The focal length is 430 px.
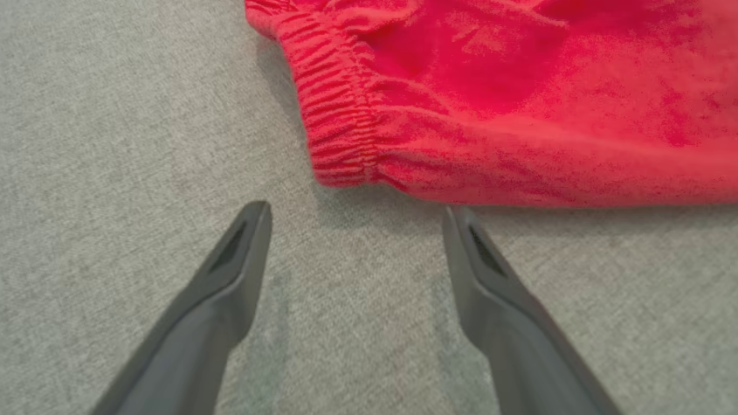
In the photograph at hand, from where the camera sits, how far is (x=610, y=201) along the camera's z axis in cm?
12.7

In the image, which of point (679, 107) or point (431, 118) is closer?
point (431, 118)

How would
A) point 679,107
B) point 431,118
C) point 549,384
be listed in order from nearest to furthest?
point 549,384
point 431,118
point 679,107

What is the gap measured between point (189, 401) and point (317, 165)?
0.212ft

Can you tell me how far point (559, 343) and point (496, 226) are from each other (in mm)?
64

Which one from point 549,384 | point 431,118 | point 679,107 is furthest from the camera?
point 679,107

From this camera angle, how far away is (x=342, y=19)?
0.401 feet

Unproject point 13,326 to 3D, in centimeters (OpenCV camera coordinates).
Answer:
(-9.6, 3.2, 10.7)

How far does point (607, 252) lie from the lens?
13.0 centimetres

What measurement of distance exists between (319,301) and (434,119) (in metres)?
0.058

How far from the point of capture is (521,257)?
0.415 ft

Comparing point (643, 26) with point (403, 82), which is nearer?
point (403, 82)

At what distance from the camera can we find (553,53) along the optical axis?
5.60 inches

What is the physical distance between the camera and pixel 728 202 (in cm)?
13.9

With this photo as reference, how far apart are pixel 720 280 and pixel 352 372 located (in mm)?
112

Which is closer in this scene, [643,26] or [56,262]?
[56,262]

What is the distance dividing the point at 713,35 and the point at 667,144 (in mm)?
40

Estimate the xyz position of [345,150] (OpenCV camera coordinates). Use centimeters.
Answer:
(-0.6, -1.5, 11.1)

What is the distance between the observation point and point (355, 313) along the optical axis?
0.377ft

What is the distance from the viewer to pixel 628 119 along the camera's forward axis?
138 millimetres

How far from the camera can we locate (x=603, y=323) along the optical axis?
0.392 ft

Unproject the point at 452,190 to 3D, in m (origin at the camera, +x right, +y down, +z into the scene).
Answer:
(0.023, -0.005, 0.118)
